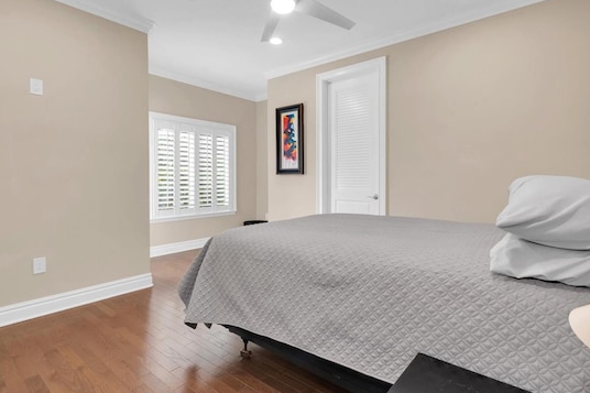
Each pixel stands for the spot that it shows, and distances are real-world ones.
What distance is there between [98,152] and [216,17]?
173 cm

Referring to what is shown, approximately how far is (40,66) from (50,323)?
6.85 ft

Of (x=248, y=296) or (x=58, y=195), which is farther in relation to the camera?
(x=58, y=195)

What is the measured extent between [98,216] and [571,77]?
14.2 ft

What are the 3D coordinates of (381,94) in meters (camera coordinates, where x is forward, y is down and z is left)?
(3.65, -1.18, -1.00)

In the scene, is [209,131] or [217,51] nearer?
[217,51]

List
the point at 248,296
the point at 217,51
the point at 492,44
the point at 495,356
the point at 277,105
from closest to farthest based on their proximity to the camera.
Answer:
the point at 495,356, the point at 248,296, the point at 492,44, the point at 217,51, the point at 277,105

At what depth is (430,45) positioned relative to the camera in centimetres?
328

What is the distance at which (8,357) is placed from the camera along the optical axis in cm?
209

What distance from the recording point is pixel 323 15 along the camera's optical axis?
8.03ft

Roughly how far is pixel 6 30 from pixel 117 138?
112cm

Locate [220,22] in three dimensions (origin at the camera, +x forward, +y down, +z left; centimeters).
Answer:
(322, -178, 76)

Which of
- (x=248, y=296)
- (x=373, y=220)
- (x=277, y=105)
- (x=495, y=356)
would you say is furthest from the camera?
(x=277, y=105)

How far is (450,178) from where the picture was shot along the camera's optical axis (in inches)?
127

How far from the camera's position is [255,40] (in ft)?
11.9

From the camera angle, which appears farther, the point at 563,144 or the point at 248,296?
the point at 563,144

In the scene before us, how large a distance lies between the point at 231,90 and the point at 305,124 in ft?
6.49

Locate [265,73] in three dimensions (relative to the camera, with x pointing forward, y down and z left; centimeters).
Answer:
(476, -186, 43)

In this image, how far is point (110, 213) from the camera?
316cm

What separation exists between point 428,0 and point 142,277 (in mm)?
3858

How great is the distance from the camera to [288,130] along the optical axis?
4522 mm

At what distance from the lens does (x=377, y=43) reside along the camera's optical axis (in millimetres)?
3627

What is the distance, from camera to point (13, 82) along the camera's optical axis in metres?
2.55
